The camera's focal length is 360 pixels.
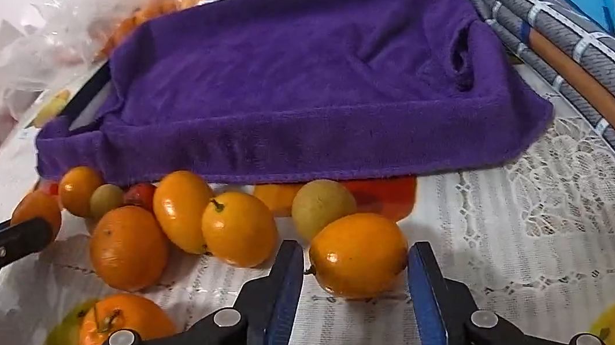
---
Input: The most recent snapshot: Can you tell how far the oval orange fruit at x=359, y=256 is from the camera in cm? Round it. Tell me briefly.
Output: The range from the camera to the oval orange fruit at x=359, y=256 is 12 centimetres.
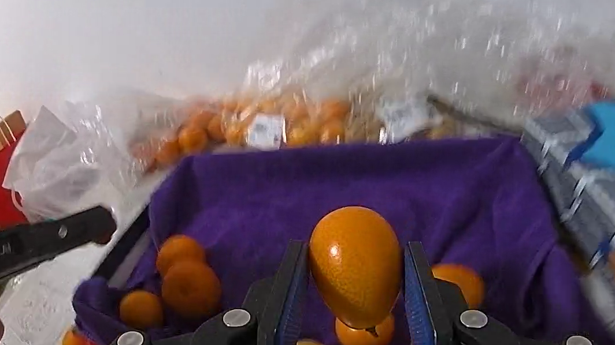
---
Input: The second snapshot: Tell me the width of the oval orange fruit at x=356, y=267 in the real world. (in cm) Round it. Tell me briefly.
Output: To fit around the oval orange fruit at x=356, y=267, the fingers should spread 3 centimetres.
